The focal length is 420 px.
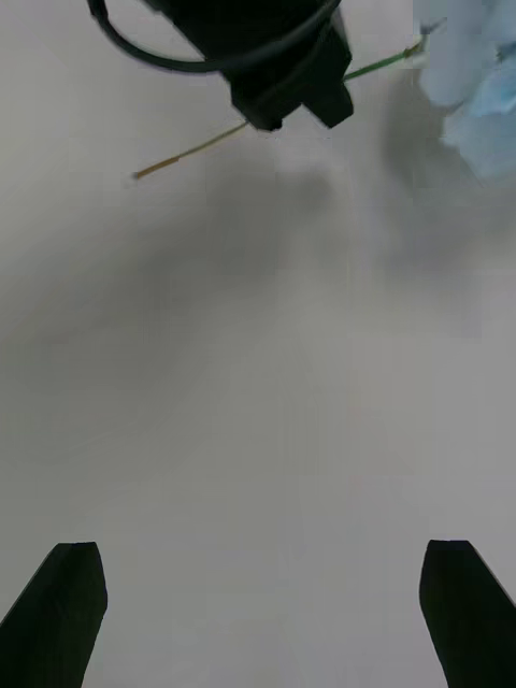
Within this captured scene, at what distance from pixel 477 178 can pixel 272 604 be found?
0.33 m

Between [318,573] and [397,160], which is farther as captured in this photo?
[397,160]

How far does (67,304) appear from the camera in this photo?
33.2cm

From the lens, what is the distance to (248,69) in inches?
8.43

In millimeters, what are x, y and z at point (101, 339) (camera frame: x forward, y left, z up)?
(319, 114, 5)

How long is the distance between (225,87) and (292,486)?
34.0 cm

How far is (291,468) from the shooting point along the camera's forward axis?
0.27 meters

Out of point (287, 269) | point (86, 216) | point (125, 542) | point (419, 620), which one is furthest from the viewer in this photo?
point (86, 216)

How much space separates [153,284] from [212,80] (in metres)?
0.20

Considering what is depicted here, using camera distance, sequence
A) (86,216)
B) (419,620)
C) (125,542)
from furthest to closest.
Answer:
(86,216)
(125,542)
(419,620)

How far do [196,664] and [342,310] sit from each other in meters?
0.24

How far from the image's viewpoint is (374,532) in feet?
0.84

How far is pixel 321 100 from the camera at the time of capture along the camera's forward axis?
229 millimetres

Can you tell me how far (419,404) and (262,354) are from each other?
0.11 meters

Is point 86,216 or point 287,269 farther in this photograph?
point 86,216

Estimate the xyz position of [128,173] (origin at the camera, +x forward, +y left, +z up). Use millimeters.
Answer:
(360, 106, 147)

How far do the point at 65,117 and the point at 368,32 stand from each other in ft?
0.94

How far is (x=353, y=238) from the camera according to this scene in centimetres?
31.5

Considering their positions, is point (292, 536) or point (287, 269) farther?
point (287, 269)

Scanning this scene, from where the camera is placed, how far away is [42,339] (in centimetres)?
32.7

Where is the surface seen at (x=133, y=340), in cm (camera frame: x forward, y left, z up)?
(31.5, 8.8, 0.4)

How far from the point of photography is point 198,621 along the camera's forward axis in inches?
10.08

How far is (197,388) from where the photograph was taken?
298 millimetres
